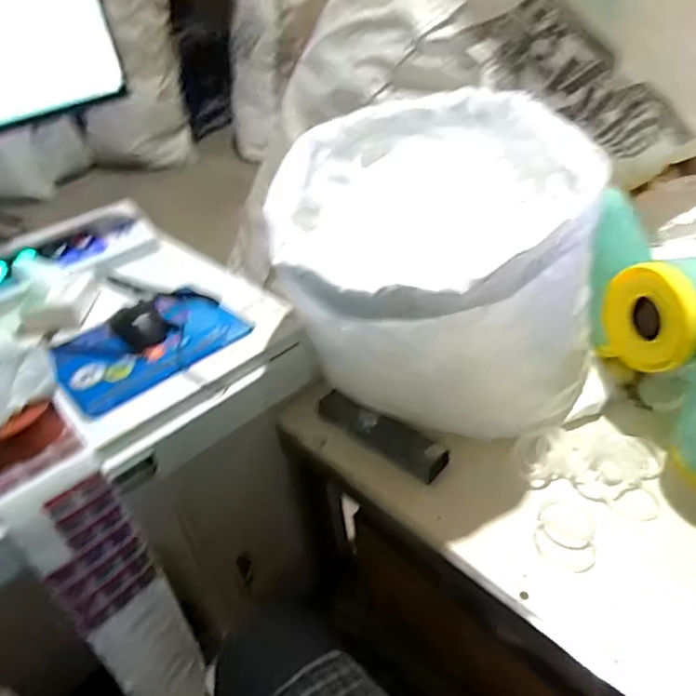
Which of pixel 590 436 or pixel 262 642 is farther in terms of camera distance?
pixel 262 642

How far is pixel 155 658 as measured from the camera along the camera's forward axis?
715 mm

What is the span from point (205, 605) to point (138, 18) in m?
2.47

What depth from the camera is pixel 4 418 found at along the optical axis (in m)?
0.59

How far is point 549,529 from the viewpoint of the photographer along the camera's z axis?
619 millimetres

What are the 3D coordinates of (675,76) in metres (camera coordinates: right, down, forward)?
(0.485, -0.402, 0.808)

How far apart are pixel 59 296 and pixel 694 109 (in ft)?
3.25

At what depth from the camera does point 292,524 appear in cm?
90.7

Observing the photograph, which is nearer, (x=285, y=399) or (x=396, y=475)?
(x=396, y=475)

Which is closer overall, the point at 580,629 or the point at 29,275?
the point at 580,629

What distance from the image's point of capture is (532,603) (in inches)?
22.05

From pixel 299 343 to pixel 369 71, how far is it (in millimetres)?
488

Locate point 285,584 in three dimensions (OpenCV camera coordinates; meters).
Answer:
(-0.107, 0.403, 0.927)

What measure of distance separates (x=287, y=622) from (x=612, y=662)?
0.58 metres

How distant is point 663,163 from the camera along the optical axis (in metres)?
1.00

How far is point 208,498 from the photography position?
790 millimetres

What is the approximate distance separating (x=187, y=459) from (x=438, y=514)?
32.2 cm

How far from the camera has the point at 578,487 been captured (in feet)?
2.13

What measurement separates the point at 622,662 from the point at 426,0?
91.0 centimetres

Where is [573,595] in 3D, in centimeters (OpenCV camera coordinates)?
(23.4, 25.6, 56.5)

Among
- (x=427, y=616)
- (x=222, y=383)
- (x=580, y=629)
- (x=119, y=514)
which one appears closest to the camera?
(x=580, y=629)

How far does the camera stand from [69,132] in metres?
2.33

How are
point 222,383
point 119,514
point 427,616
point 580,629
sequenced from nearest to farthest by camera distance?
point 580,629
point 119,514
point 222,383
point 427,616
